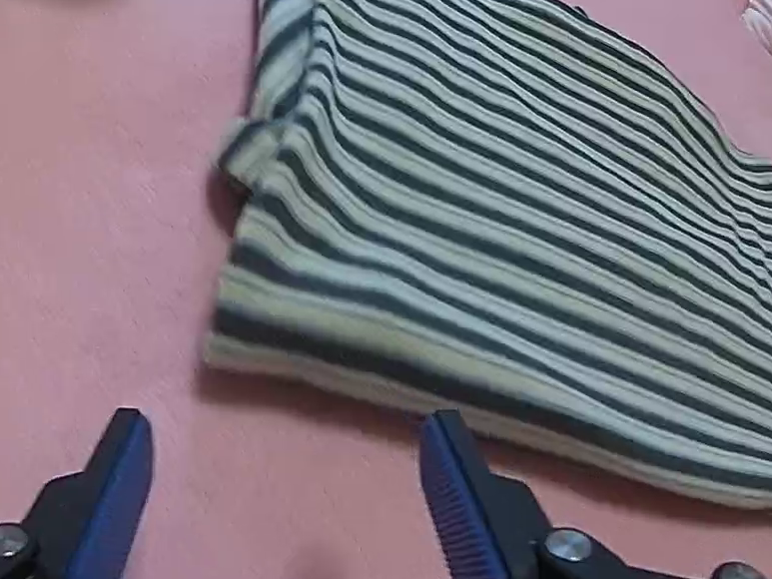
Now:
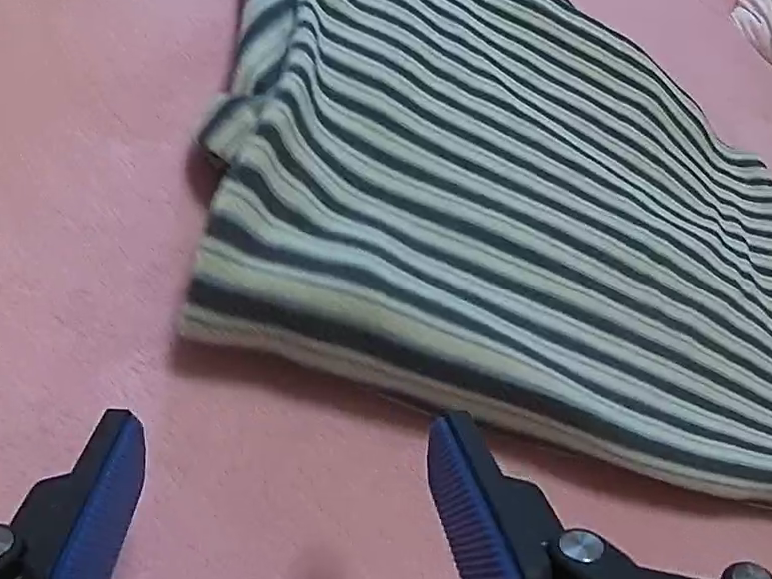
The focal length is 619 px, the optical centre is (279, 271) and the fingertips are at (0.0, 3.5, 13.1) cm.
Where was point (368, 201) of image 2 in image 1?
[387, 222]
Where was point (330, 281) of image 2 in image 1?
[351, 306]
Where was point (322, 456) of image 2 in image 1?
[344, 478]
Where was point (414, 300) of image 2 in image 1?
[433, 322]
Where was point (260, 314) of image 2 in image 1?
[283, 341]
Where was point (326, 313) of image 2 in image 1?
[346, 338]
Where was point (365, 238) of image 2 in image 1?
[384, 260]
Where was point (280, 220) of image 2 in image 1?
[302, 246]
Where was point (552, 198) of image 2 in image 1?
[569, 212]
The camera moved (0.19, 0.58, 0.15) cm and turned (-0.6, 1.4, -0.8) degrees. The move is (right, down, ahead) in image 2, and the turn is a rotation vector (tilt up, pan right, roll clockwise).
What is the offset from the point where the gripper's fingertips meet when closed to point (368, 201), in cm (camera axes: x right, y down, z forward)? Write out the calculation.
Match in image 1: (387, 222)
Lens distortion: small
With the camera's turn undone = (387, 222) rotated by (0.6, -1.4, 0.8) degrees = (372, 217)
Shift in y = 217 - 201 = 16 px
Pixels from centre = 217 - 271 = -54 px
Depth = (focal length · move down - pixels from centre · move ahead) / shift = (619 · 0.58 - (-54) · 0.15) / 16 = (359.02 - (-8.1)) / 16 = 367.12 / 16 = 22.9 cm
Right of the camera = (x - centre x) · depth / focal length = (368 - 279) · 22.9 / 619 = 3.3 cm
Down from the camera = (y - centre y) · depth / focal length = (201 - 271) · 22.9 / 619 = -2.6 cm
From the fingertips = (right, down, depth) - fingertips = (3.3, -2.6, 22.9) - (0.0, 3.5, 13.1) = (3.3, -6.1, 9.8) cm
Between the fingers? no
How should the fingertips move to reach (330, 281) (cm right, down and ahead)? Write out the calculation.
Match in image 1: (351, 306)
Lens distortion: small
With the camera's turn undone = (351, 306) rotated by (0.6, -1.4, 0.8) degrees = (335, 300)
Shift in y = 300 - 281 = 19 px
Pixels from centre = 300 - 271 = 29 px
Depth = (focal length · move down - pixels from centre · move ahead) / shift = (619 · 0.58 - 29 · 0.15) / 19 = (359.02 - 4.35) / 19 = 354.67 / 19 = 18.7 cm
Right of the camera = (x - centre x) · depth / focal length = (330 - 279) · 18.7 / 619 = 1.5 cm
Down from the camera = (y - centre y) · depth / focal length = (281 - 271) · 18.7 / 619 = 0.3 cm
From the fingertips = (right, down, depth) - fingertips = (1.5, 0.3, 18.7) - (0.0, 3.5, 13.1) = (1.5, -3.2, 5.6) cm
Between the fingers? no
